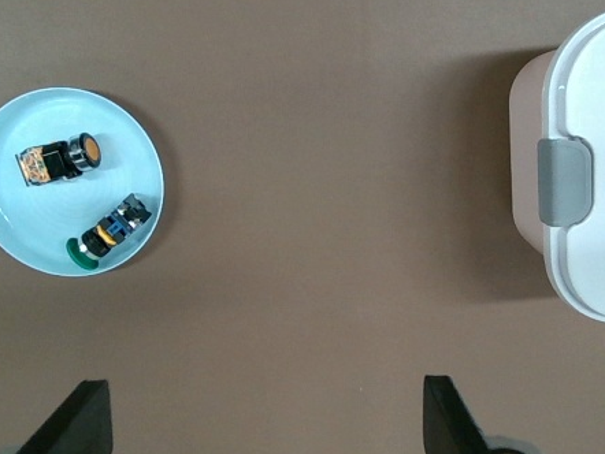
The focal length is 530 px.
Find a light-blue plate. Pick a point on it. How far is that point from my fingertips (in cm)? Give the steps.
Where the fingertips would meet: pixel (270, 388), depth ≈ 16.4 cm
Light-blue plate: pixel (30, 222), depth ≈ 53.3 cm
Forward = object depth - fingertip depth = 53.3 - 16.4 = 36.9 cm
Right of the fingertips ≈ -26.6 cm
Down from the fingertips ≈ -2.7 cm
Straight-line distance = √(forward² + right² + down²) = √(36.9² + (-26.6)² + (-2.7)²) = 45.6 cm
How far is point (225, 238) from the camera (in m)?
0.542
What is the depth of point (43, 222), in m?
0.533
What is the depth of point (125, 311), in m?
0.552
